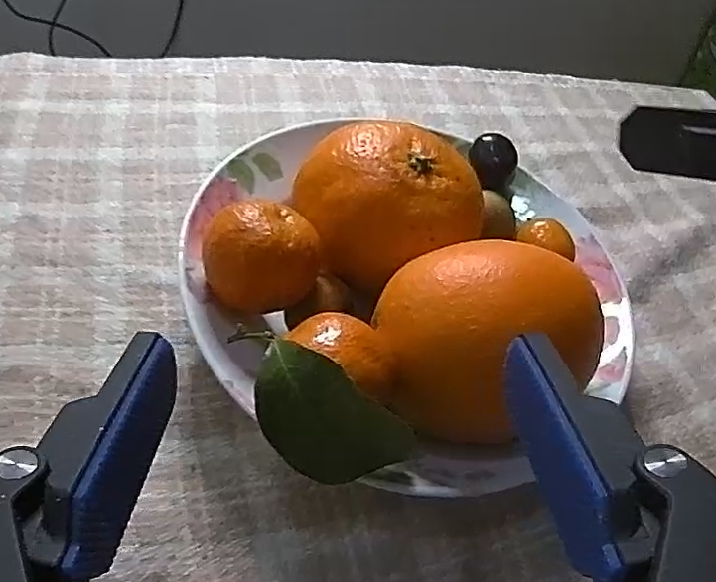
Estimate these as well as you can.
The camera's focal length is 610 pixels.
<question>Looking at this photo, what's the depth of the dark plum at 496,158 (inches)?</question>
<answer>Approx. 10.2 in</answer>
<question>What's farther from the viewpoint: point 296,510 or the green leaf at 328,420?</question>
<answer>Point 296,510</answer>
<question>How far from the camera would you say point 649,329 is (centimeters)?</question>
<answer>Approx. 27.6 cm</answer>
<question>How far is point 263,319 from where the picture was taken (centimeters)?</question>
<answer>Approx. 21.7 cm</answer>
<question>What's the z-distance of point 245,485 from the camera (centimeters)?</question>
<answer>Approx. 19.0 cm</answer>
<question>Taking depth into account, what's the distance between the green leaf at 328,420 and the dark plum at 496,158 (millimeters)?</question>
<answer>Approx. 157 mm</answer>
